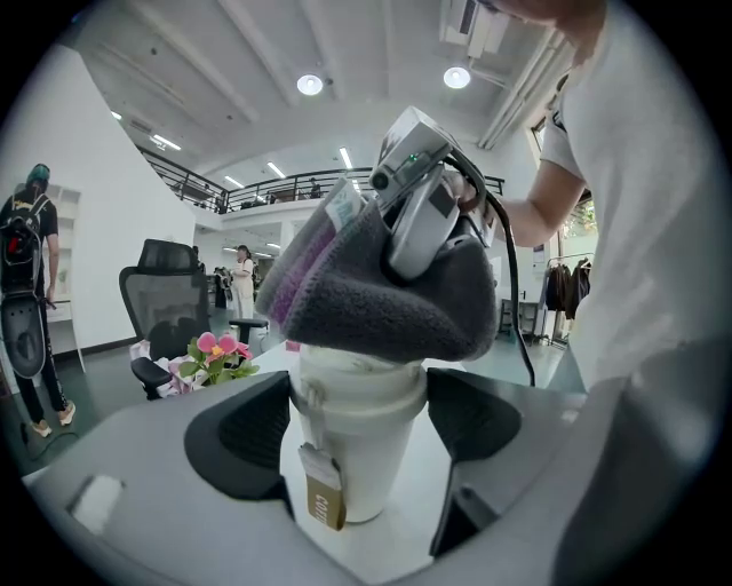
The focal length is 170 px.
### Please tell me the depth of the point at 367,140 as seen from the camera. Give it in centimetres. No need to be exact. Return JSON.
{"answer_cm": 435}

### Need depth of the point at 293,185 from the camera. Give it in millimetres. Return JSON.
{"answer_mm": 4271}

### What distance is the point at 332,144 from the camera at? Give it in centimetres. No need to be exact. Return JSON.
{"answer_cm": 467}

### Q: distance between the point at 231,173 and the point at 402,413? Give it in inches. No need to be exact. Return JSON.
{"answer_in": 363}

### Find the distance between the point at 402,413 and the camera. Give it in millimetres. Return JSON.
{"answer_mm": 62}

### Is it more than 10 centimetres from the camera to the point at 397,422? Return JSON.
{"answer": false}

